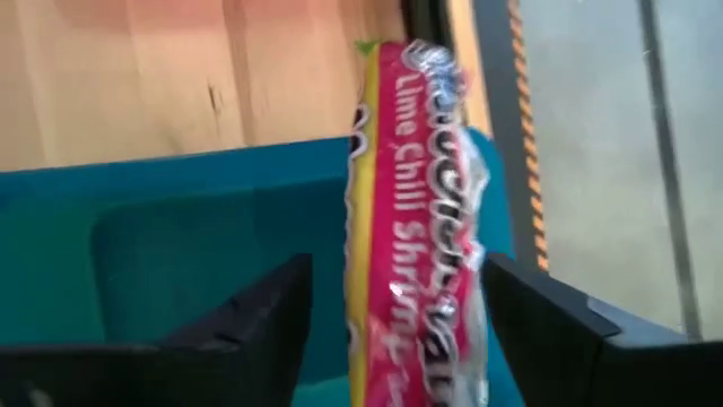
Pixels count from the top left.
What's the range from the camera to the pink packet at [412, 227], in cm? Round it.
about 9 centimeters
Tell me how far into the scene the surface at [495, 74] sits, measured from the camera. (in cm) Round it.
about 118 centimeters
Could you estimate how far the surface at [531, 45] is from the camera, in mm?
about 1212 millimeters
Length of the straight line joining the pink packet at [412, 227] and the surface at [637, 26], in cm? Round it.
about 172 centimeters
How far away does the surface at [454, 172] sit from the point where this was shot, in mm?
about 89 millimeters
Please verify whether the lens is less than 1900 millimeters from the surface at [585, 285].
yes
